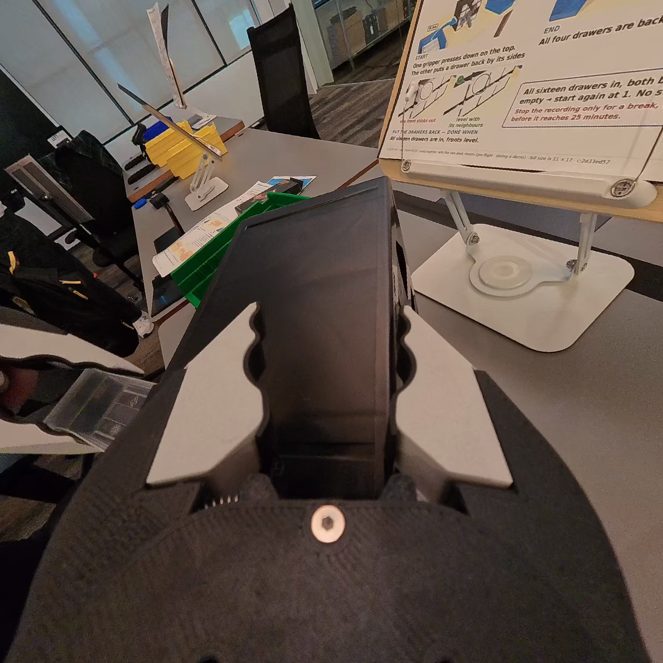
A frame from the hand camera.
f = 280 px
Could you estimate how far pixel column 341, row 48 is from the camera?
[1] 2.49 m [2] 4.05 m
2
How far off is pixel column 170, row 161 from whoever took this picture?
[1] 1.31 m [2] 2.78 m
1
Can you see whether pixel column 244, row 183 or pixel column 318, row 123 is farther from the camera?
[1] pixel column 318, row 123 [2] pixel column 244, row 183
1
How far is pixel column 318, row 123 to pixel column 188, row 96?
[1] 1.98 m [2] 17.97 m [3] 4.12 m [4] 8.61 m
1
